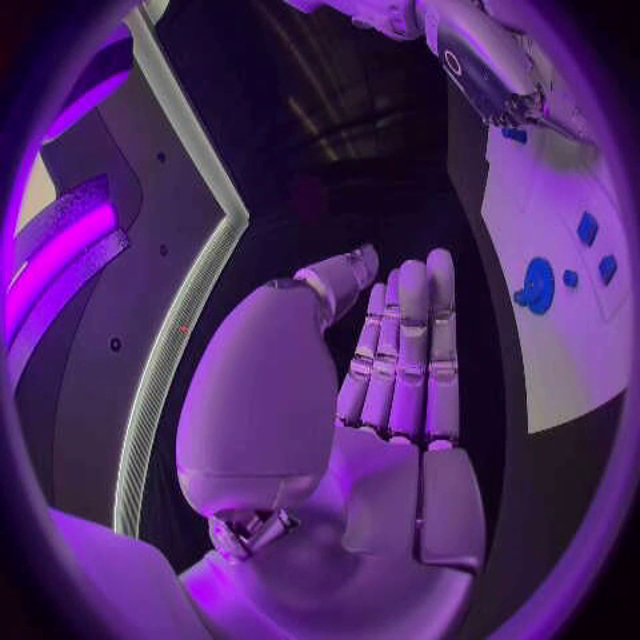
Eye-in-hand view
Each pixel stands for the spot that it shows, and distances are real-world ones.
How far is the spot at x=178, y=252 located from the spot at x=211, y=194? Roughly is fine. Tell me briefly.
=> The distance is about 0.7 m.
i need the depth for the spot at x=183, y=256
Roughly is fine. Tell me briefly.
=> It's roughly 1.4 m from the lens.
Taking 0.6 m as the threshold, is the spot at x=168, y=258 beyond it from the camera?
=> Yes
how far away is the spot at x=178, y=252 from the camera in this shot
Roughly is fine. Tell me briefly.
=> Estimated at 1.4 m.
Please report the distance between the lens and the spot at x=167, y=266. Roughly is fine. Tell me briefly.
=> It's about 1.3 m away.
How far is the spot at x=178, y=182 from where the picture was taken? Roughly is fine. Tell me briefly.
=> Estimated at 1.3 m.
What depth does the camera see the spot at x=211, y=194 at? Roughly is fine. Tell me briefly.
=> 1.6 m, roughly.
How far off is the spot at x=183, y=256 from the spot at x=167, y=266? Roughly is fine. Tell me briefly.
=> approx 0.2 m
